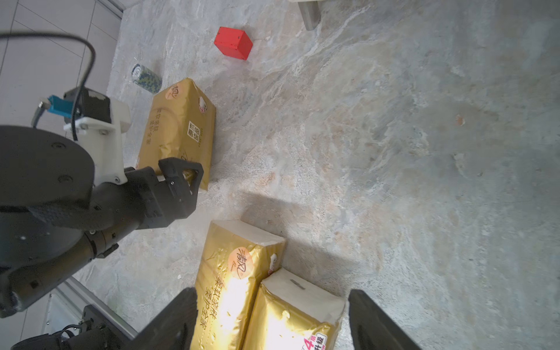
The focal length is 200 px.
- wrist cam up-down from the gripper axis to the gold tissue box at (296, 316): 3.7 inches down.
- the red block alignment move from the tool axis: 2.7 inches left, 5.6 inches up.
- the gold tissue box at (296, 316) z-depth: 7.1 inches.
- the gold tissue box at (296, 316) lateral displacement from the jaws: 0.9 inches right.
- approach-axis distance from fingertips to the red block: 12.9 inches.
